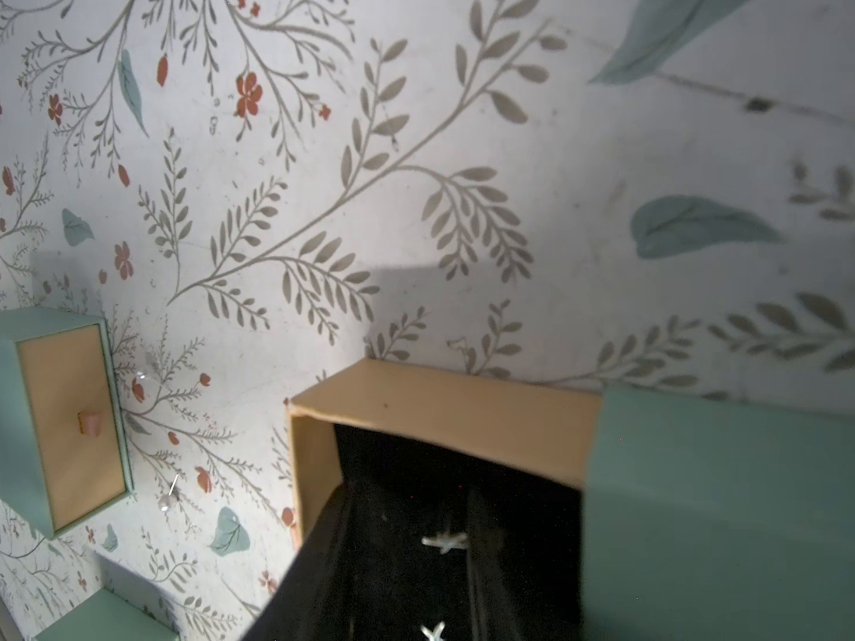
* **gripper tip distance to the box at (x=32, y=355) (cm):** 19.0
